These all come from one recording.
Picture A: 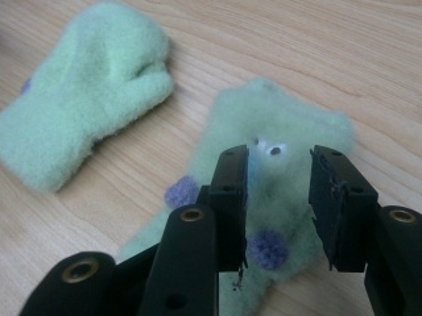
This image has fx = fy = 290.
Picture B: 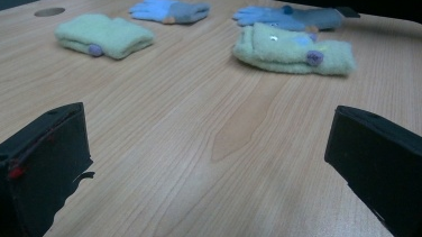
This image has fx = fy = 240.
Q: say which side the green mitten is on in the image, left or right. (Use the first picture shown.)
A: left
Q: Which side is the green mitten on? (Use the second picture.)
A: right
